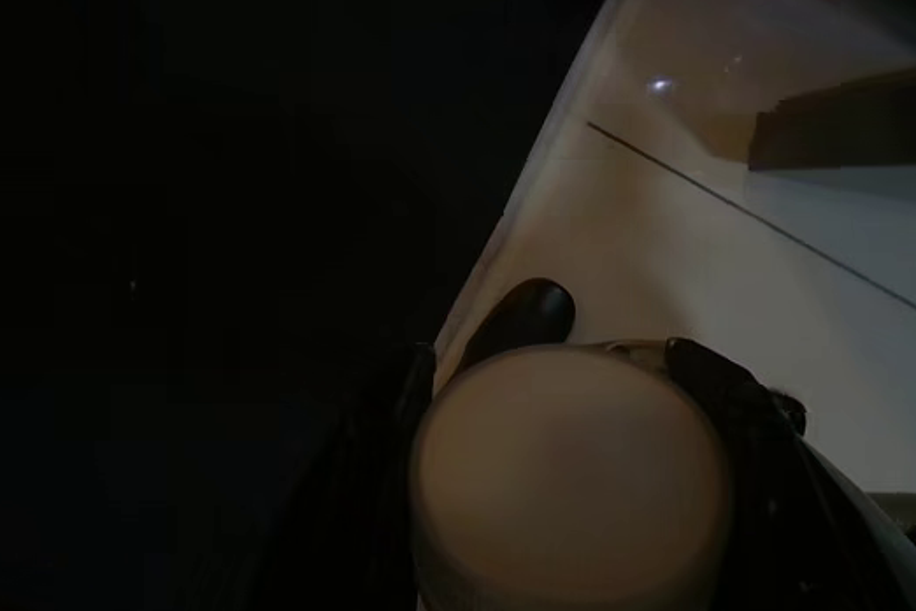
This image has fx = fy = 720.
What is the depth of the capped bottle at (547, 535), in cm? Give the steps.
Real span ≈ 3.3 cm
Endpoints: (413, 529), (725, 544)
Span in pixels = √((725 − 413)² + (544 − 529)²) = 312 px
Depth = focal length × real span / span in pixels = 720 × 3.3 / 312 = 7.6 cm
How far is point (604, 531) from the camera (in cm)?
7.4
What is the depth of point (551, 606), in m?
0.071
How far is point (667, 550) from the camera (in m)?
0.073
